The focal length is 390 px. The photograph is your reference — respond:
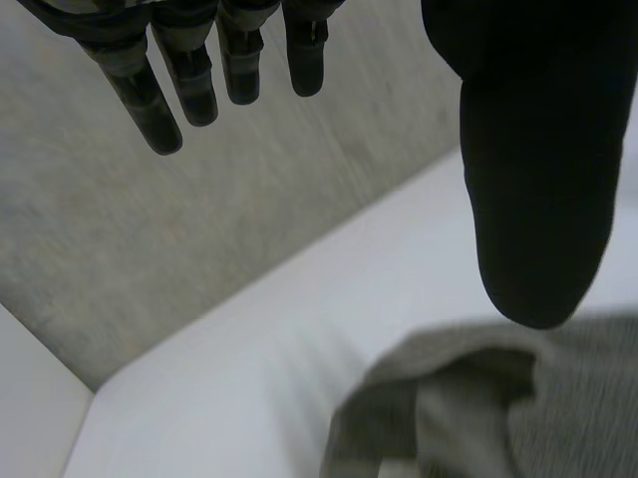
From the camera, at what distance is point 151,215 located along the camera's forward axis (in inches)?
24.34

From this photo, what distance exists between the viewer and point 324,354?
475mm

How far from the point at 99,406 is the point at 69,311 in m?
0.157

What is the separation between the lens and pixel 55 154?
1.835 feet

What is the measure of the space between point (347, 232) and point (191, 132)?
0.301 m

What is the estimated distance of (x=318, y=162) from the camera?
680mm

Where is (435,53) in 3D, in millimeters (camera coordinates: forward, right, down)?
(696, 206, -339)

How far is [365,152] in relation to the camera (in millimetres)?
702

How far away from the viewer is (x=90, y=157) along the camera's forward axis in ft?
1.879

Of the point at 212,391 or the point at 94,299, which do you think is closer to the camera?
the point at 212,391

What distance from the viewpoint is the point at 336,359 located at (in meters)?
0.458

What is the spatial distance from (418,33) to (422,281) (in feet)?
1.484

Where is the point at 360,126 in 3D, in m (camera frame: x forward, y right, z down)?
(0.688, 0.071, -0.203)

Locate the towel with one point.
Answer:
(470,408)

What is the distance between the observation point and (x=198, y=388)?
51.9cm

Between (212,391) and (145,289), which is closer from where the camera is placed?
(212,391)

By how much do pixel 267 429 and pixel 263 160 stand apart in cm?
41.2
